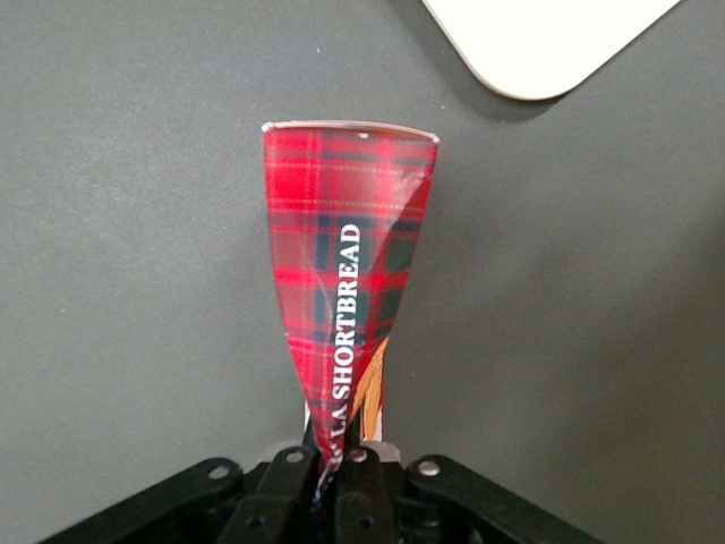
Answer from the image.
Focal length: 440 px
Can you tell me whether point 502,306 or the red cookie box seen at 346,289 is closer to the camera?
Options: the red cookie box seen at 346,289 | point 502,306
the red cookie box seen at 346,289
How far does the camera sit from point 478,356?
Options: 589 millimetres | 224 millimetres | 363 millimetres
224 millimetres
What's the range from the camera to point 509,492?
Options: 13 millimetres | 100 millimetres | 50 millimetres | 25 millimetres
100 millimetres
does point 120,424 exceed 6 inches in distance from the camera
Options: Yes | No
Yes
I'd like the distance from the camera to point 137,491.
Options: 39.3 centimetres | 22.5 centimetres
22.5 centimetres
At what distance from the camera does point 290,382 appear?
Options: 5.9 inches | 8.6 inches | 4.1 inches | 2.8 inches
8.6 inches
